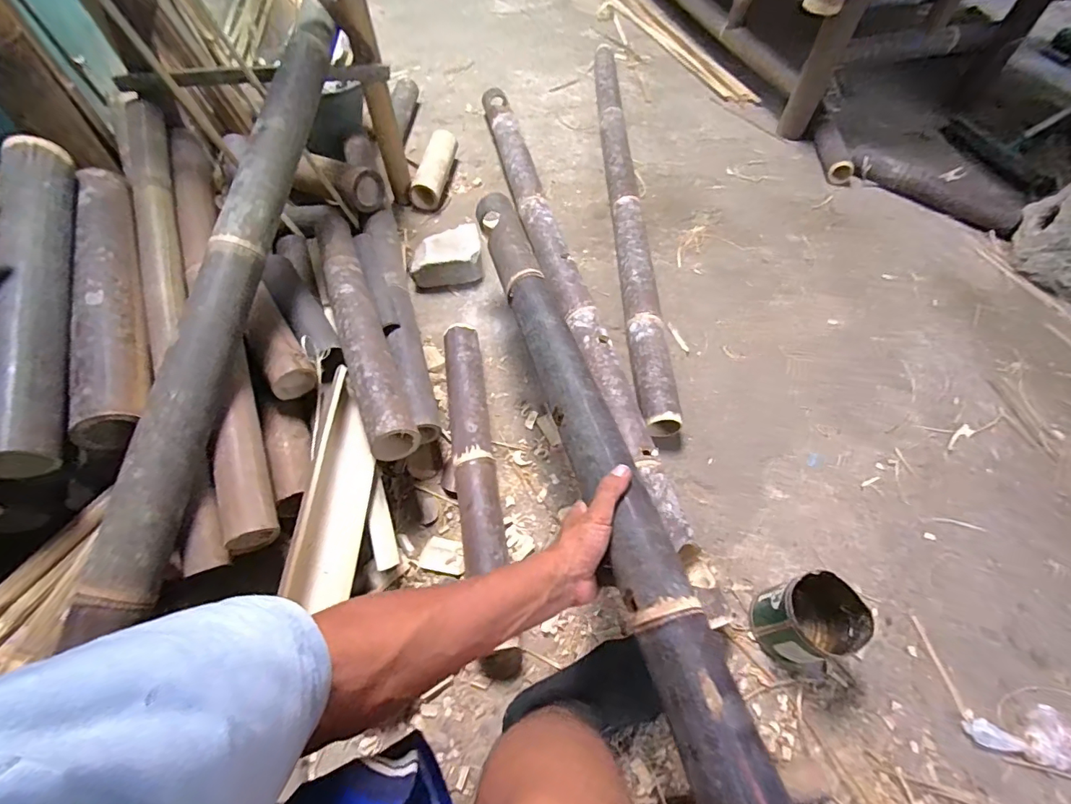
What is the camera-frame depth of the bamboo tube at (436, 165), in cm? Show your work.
Opposite edges: (445, 129), (421, 210)
Actual size across the line of sight ≈ 21.1 cm
Size in the image = √((445 − 421)² + (210 − 129)²) = 84 px
Focal length ≈ 480 px
Depth = focal length × actual size / size in the image = 480 × 21.1 / 84 = 120.6 cm
